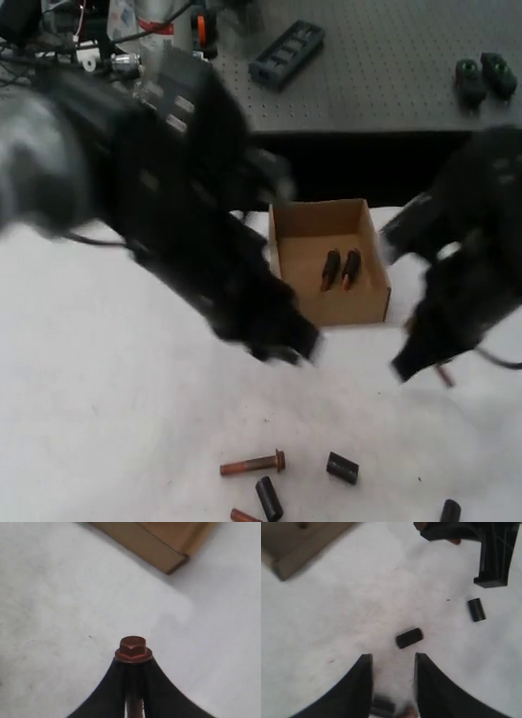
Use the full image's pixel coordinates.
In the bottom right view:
[INFO] the short black sleeve seen at (409, 638) width across: 1.8 cm
[INFO] est. length of the short black sleeve seen at (409, 638): 3.9 cm
[INFO] sensor-to-short black sleeve seen at (409, 638) distance: 27.0 cm
